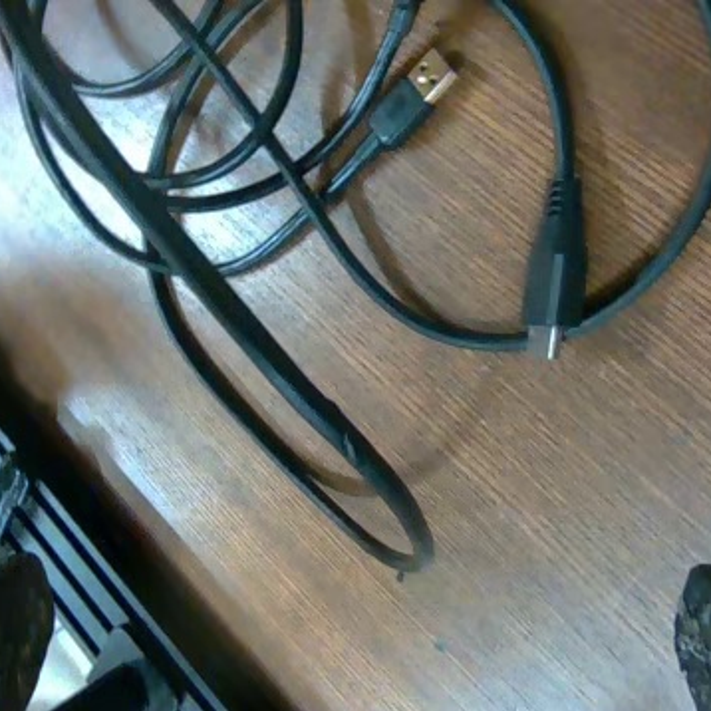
### What's the left-right separation from the fingertips to the small plug at (559, 257) in millimeters?
52 mm to the right

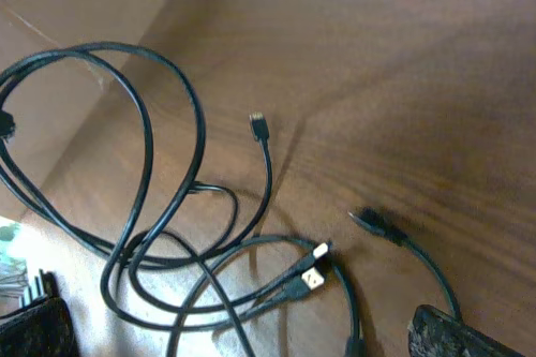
### What's the left-right separation from the fingertips to the small plug at (369, 219) in millimeters?
89 mm to the right

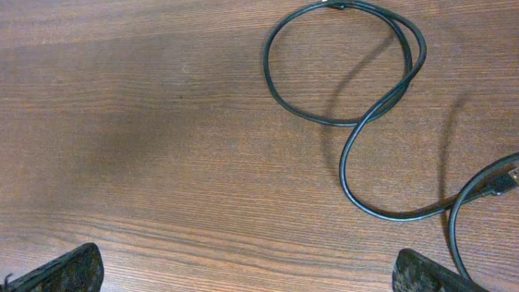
### What's the left-right separation from the fingertips to the small plug at (510, 179) in millimeters?
226 mm to the right

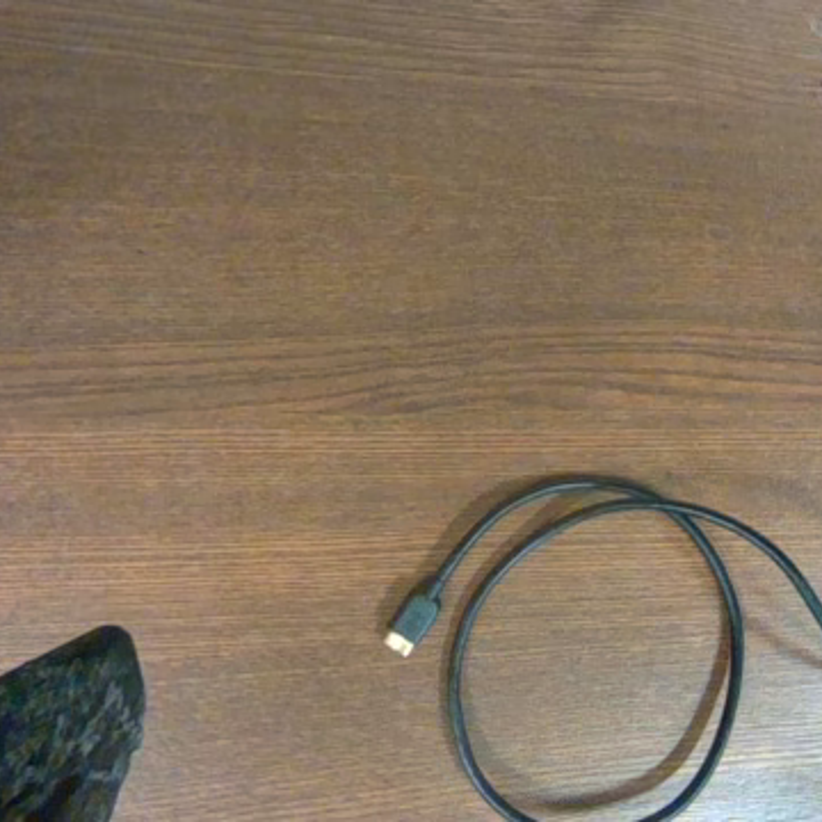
### What's the left-right separation from the fingertips to the small plug at (414, 617) in millimeters?
41 mm to the left

